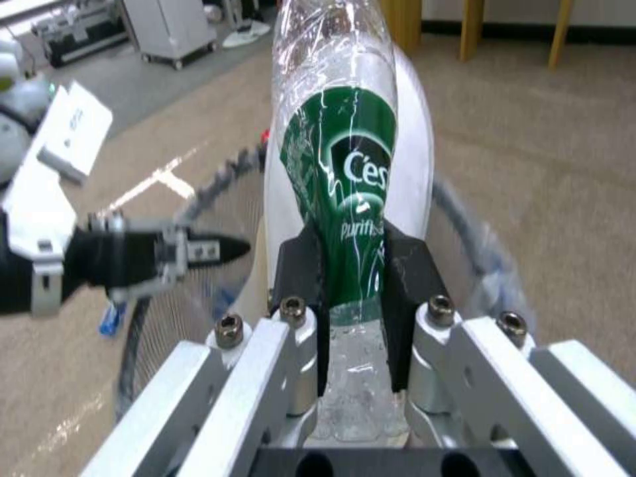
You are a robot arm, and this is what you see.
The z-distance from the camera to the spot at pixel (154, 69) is 2186 millimeters.
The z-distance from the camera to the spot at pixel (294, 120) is 121 millimeters.
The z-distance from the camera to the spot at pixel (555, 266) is 658 millimeters.
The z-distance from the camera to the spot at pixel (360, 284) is 107 millimeters.
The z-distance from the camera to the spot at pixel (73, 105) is 209 millimeters.
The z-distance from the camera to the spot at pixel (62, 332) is 804 millimeters.
